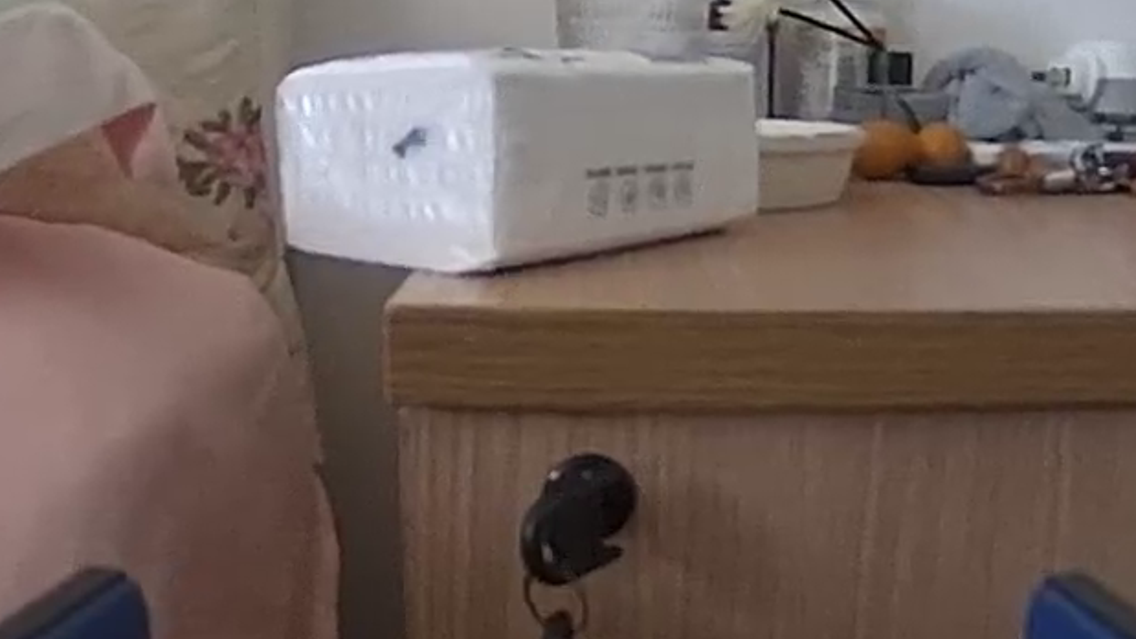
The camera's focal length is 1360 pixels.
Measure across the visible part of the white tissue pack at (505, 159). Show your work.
Real span ≈ 15.5 cm
Opposite edges: (279, 169), (757, 149)
Span in pixels = sqrt((757 - 279)^2 + (169 - 149)^2) = 478 px
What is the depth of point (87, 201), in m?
0.615
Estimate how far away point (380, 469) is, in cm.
75.2
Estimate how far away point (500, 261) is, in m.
0.358
